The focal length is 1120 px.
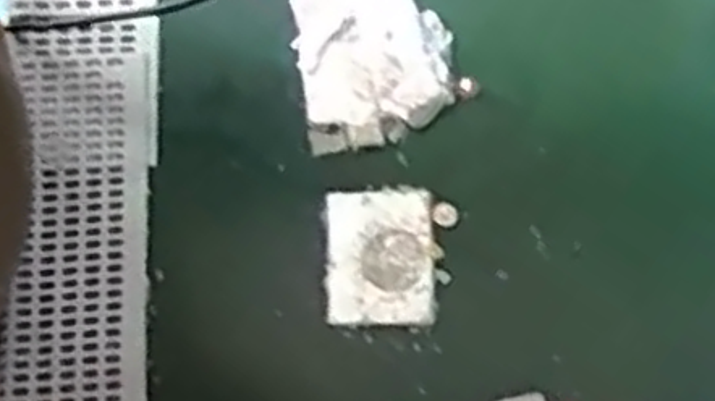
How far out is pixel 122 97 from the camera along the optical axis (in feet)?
1.32

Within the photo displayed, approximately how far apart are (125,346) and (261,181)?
0.07 meters

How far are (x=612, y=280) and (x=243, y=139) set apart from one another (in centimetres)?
13.8

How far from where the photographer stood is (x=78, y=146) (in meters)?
0.40

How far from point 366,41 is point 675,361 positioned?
0.15m

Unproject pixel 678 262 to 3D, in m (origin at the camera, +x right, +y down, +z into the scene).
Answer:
(0.110, 0.021, 0.386)

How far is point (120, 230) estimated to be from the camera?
15.33 inches

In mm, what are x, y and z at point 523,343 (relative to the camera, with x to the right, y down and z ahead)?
(56, 48, 377)

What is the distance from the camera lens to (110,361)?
0.38 meters

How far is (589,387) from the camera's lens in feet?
1.23

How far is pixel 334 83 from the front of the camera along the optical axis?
0.40m

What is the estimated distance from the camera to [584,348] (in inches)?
14.83

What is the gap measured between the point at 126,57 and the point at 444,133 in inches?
4.66

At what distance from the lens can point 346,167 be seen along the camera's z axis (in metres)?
0.40

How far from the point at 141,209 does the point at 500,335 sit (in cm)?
13.3

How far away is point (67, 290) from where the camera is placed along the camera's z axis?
38.2 centimetres

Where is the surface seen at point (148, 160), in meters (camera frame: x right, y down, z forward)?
(-0.075, -0.014, 0.399)

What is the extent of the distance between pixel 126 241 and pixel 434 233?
0.352ft
